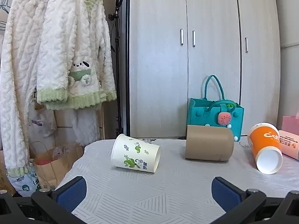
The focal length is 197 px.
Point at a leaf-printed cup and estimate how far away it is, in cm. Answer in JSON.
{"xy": [135, 153], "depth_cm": 34.5}
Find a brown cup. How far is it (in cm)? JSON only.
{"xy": [209, 145], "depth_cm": 38.6}
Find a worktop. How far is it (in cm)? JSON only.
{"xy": [171, 206], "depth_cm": 26.3}
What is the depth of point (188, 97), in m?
1.091
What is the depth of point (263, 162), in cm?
34.3
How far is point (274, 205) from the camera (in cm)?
7.5
